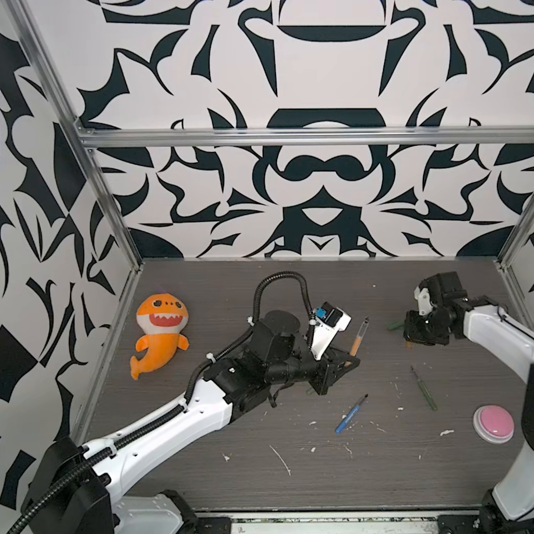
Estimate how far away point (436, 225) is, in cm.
119.9
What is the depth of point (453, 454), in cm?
86.0
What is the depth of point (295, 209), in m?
1.15
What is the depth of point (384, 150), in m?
1.01
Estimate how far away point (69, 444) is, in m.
0.43
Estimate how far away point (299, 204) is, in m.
1.15
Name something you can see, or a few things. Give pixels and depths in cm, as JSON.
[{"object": "blue pen", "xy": [346, 421], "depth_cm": 90.0}, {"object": "orange shark plush toy", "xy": [162, 319], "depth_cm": 98.9}]
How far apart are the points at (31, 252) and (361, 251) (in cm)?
88.9
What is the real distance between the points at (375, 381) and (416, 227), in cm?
51.7
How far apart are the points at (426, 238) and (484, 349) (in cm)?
65.1
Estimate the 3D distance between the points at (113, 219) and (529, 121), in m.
1.14
